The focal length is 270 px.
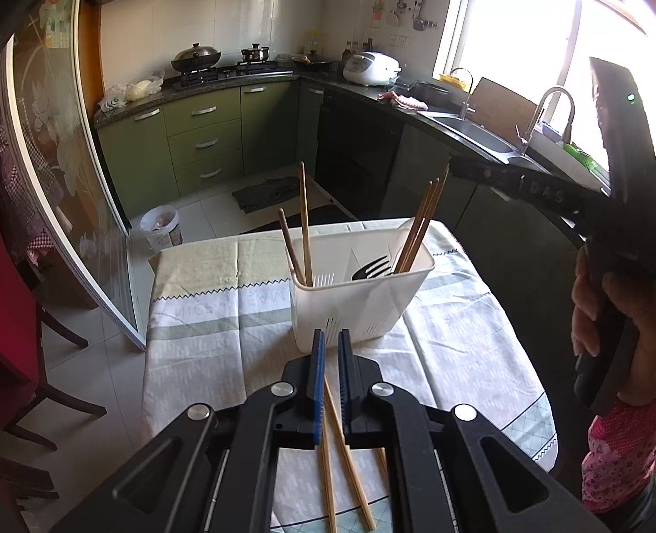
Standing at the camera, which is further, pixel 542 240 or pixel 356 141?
pixel 356 141

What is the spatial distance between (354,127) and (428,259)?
1.185 metres

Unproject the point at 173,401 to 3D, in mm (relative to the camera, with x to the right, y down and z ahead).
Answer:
(-202, 173, 270)

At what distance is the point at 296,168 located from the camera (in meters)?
1.912

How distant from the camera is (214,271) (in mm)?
415

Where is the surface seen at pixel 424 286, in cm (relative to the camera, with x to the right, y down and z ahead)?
(16.8, 3.4, 44.2)

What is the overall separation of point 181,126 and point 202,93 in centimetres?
22.4

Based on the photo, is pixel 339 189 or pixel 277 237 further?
pixel 339 189

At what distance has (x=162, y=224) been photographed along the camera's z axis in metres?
1.330

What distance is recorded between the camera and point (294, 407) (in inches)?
2.95

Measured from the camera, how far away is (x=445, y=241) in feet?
1.735

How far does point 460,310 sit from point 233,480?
449mm

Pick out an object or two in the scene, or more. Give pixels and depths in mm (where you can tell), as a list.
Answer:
- white utensil holder (362, 293): 250 mm
- cloth-covered table (211, 336): 341 mm
- black fork (371, 267)

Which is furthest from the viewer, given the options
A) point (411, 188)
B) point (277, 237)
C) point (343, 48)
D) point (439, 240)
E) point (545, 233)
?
point (343, 48)

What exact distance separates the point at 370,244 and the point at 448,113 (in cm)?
124.7

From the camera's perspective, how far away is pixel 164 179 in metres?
1.368

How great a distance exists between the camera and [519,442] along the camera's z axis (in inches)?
10.13

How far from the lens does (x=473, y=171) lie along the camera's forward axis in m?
0.162
